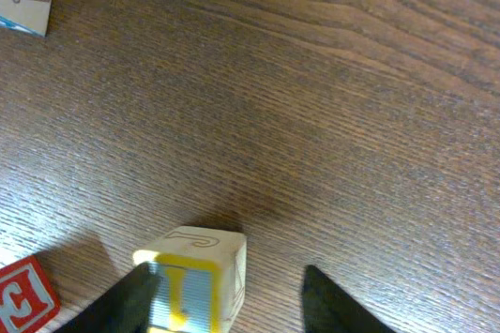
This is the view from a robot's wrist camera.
Prompt: In this image, how far are the gripper's fingertips from the top block @ 196,256 in millimeters?
Response: 12 millimetres

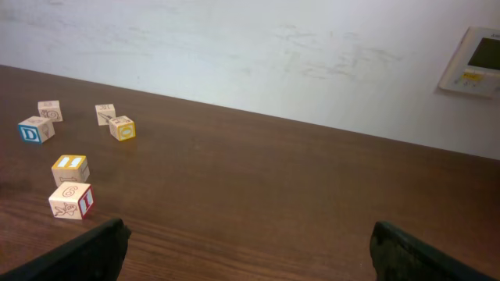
Prompt: In this image, how far are the gripper's fingertips from the faint drawing @ 70,208 in millimeters?
Response: 269 millimetres

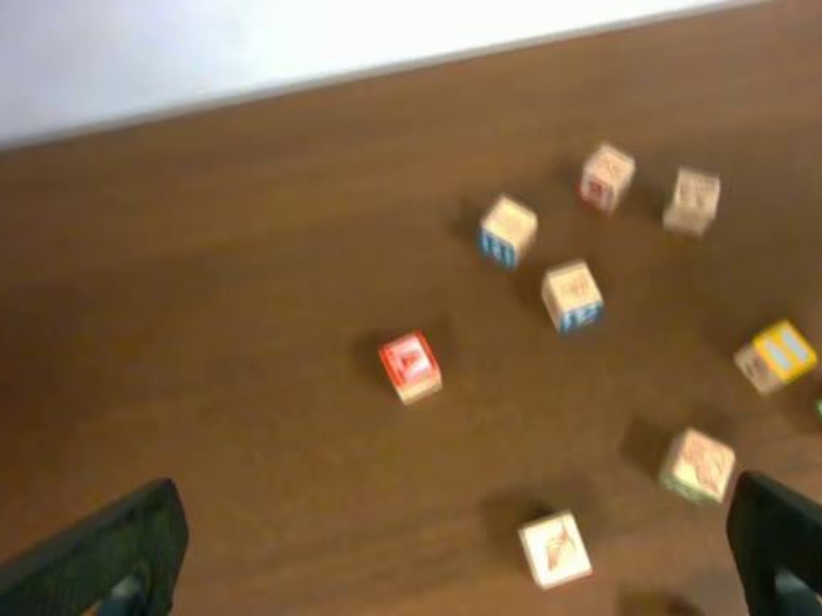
Prompt: In this image, how far are the gripper's fingertips from the top block @ 608,165 in millimeters?
Response: 370 millimetres

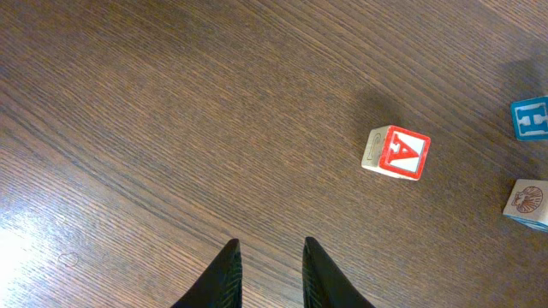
Prompt: In this image, how far are the gripper's fingertips from the top block @ 529,110 in millimeters?
Response: 228 millimetres

